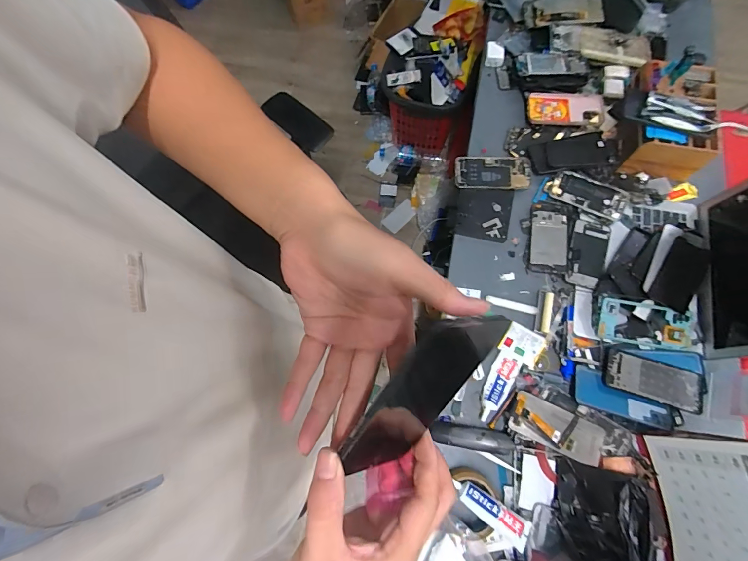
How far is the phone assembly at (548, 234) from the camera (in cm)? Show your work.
Opposite edges: (551, 204), (546, 273)
Real size parallel to the image plane: about 14.3 cm
Size in the image = sqrt((551 - 546)^2 + (273 - 204)^2) = 69 px
Focal length: about 370 px
Depth = focal length * real size / size in the image = 370 * 14.3 / 69 = 76.7 cm
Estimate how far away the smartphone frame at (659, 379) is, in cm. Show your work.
Opposite edges: (603, 363), (704, 396)
Real size parallel to the image plane: about 18.9 cm
Size in the image = sqrt((704 - 603)^2 + (396 - 363)^2) = 106 px
Depth = focal length * real size / size in the image = 370 * 18.9 / 106 = 66.0 cm
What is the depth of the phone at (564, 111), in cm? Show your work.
Opposite edges: (526, 108), (604, 111)
Real size parallel to the image plane: about 17.8 cm
Size in the image = sqrt((604 - 526)^2 + (111 - 108)^2) = 78 px
Depth = focal length * real size / size in the image = 370 * 17.8 / 78 = 84.4 cm
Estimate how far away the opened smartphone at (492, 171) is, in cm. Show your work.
Opposite edges: (454, 173), (530, 173)
Real size parallel to the image plane: about 16.5 cm
Size in the image = 530 - 454 = 76 px
Depth = focal length * real size / size in the image = 370 * 16.5 / 76 = 80.3 cm
